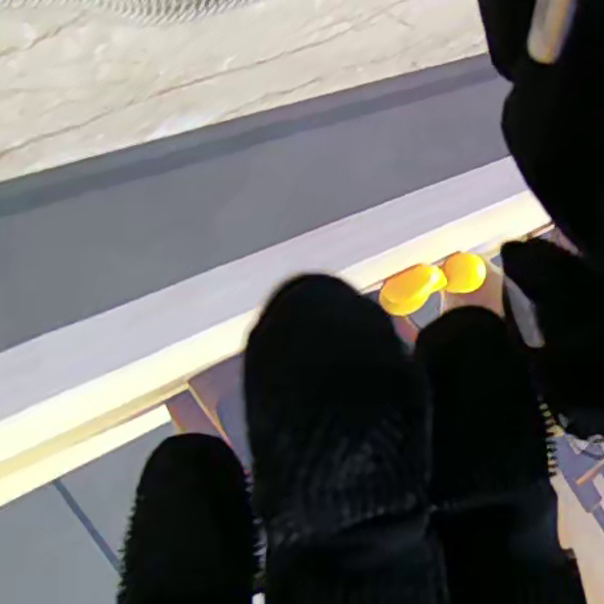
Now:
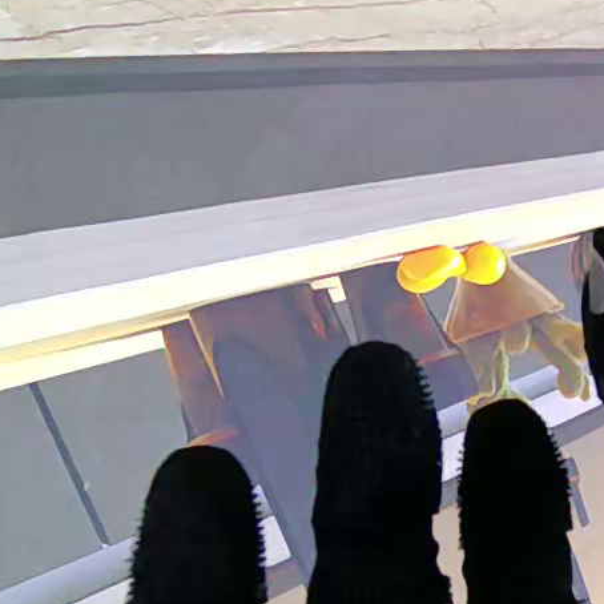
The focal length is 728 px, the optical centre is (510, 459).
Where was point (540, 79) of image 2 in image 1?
[482, 83]
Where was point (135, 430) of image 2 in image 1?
hidden
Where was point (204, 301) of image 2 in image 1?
[199, 368]
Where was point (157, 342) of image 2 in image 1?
[163, 416]
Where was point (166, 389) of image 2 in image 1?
hidden
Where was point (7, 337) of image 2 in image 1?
[23, 441]
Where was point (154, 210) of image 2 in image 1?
[135, 294]
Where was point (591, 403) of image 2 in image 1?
out of view
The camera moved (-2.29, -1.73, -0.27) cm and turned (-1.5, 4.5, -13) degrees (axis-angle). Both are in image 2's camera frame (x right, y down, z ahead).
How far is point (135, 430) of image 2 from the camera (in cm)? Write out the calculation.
In image 1: hidden, so can't triangulate
Depth by eye ≈ 37.2 cm
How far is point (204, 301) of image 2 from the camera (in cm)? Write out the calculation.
In image 1: (199, 368)
Lens distortion: small
With the camera's turn undone = (199, 368) rotated by (1.5, -4.5, 13) degrees = (160, 268)
Shift in x = 160 - 204 = -44 px
Pixels from centre = 160 - 510 = -350 px
Depth = (focal length * move right - pixels from centre * move ahead) / shift = (728 * (-2.29) - (-350) * (-0.27)) / (-44) = (-1667.12 - 94.5) / (-44) = -1761.62 / (-44) = 40.0 cm
